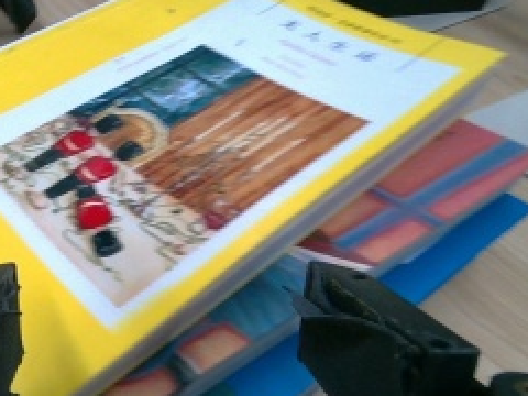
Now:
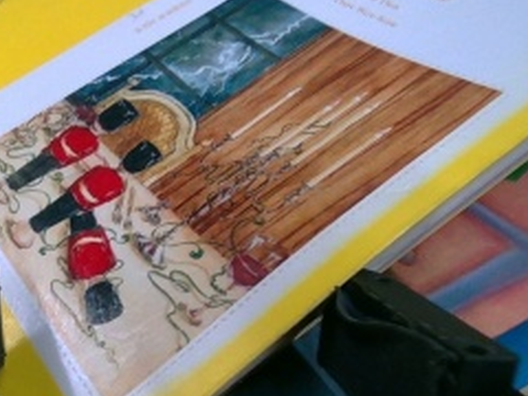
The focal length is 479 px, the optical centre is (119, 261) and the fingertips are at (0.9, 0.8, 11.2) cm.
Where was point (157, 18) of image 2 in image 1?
[134, 63]
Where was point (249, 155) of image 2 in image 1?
[209, 150]
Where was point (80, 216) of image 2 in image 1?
[84, 188]
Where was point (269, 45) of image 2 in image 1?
[217, 82]
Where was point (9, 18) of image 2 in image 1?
[19, 61]
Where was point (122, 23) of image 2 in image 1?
[108, 65]
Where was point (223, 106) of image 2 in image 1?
[187, 119]
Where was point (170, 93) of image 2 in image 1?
[147, 110]
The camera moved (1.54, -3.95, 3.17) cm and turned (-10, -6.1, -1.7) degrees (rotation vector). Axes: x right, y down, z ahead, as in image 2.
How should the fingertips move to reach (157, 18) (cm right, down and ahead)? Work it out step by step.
In image 1: (134, 63)
Lens distortion: small
With the camera's turn undone = (134, 63) rotated by (10, 6.1, 1.7) degrees = (197, -45)
Parallax in y = -45 − 18 = -63 px
Pixels from centre = -45 − 261 = -306 px
Depth = (focal length × move down − pixels from centre × move ahead) / parallax = (479 × (-3.95) − (-306) × 3.17) / (-63) = (-1892.05 − (-970.02)) / (-63) = -922.03 / (-63) = 14.6 cm
Right of the camera = (x − centre x) × depth / focal length = (157 − 119) × 14.6 / 479 = 1.2 cm
Down from the camera = (y − centre y) × depth / focal length = (18 − 261) × 14.6 / 479 = -7.4 cm
Offset = (right, down, depth) − fingertips = (1.2, -7.4, 14.6) − (0.9, 0.8, 11.2) = (0.3, -8.2, 3.4) cm
Between the fingers? no
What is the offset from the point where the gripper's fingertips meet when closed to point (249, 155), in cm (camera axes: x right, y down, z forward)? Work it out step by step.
In image 1: (209, 150)
Lens distortion: small
With the camera's turn undone = (209, 150) rotated by (10, 6.1, 1.7) degrees = (275, 56)
Parallax in y = 56 − 155 = -99 px
Pixels from centre = 56 − 261 = -205 px
Depth = (focal length × move down − pixels from centre × move ahead) / parallax = (479 × (-3.95) − (-205) × 3.17) / (-99) = (-1892.05 − (-649.85)) / (-99) = -1242.2 / (-99) = 12.5 cm
Right of the camera = (x − centre x) × depth / focal length = (249 − 119) × 12.5 / 479 = 3.4 cm
Down from the camera = (y − centre y) × depth / focal length = (155 − 261) × 12.5 / 479 = -2.8 cm
Offset = (right, down, depth) − fingertips = (3.4, -2.8, 12.5) − (0.9, 0.8, 11.2) = (2.5, -3.6, 1.3) cm
Between the fingers? no
